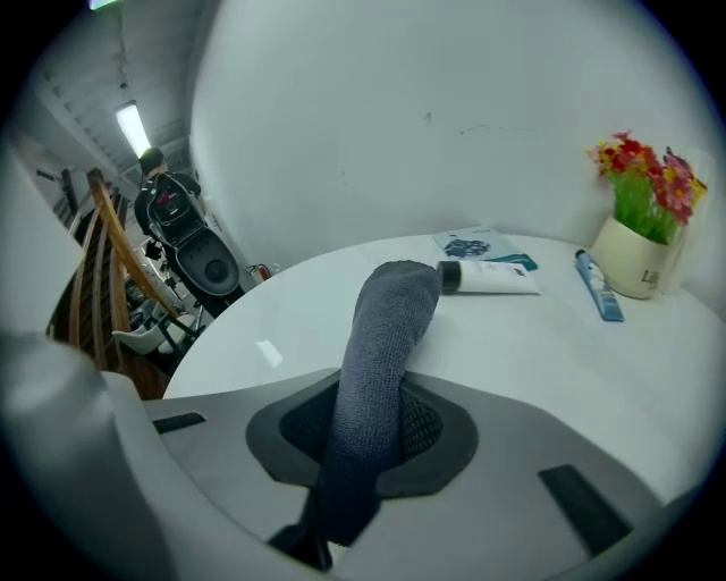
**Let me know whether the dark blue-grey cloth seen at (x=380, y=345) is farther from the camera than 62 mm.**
Yes.

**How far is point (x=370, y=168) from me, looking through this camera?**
About 35.6 cm.

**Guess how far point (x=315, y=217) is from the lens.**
About 58.9 cm.

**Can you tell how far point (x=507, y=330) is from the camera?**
About 13.8 cm.

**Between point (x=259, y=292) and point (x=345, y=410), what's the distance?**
About 33.6 cm.

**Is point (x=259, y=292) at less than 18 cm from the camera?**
No.

